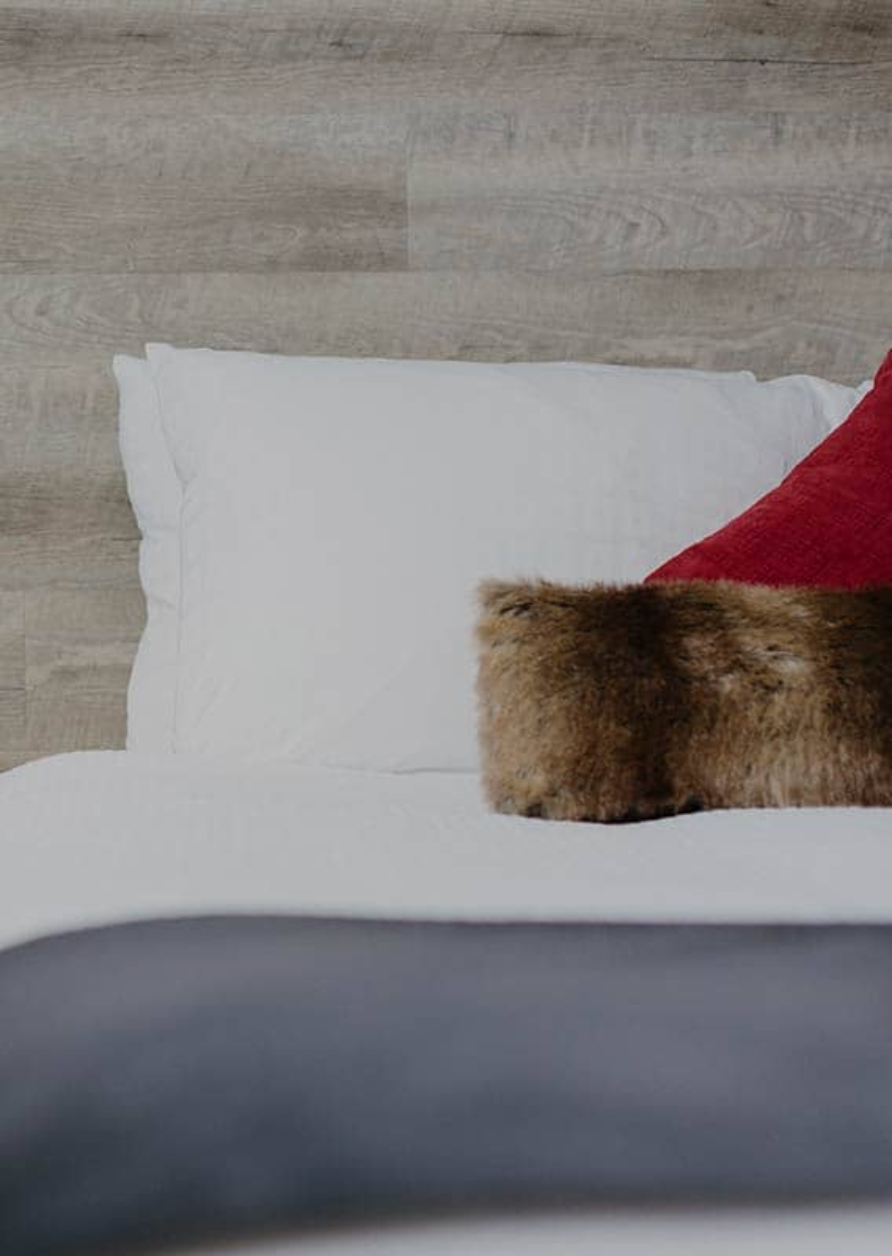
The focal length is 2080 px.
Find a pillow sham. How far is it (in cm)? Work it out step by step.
Pixel: (418, 528)
Edges: (179, 609), (851, 390)
Size in the image = √((851 − 179)² + (609 − 390)²) = 707 px
Actual size ≈ 72.0 cm
Depth = focal length × actual size / size in the image = 2080 × 72.0 / 707 = 211.8 cm
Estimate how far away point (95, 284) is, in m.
2.391
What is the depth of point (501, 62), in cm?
244.0
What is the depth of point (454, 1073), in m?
1.261
